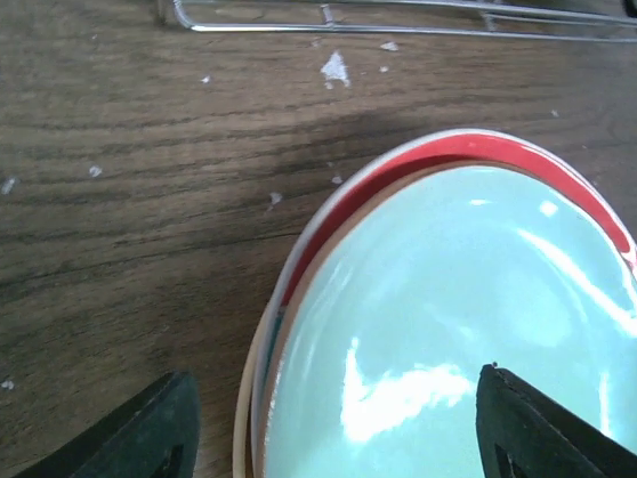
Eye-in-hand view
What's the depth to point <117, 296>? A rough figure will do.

It's about 6 inches away.

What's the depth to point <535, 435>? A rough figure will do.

It's about 3 inches away.

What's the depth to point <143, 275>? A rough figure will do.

It's about 6 inches away.

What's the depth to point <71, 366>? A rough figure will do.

It's about 6 inches away.

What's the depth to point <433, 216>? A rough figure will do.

It's about 6 inches away.

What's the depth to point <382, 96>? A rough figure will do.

It's about 9 inches away.

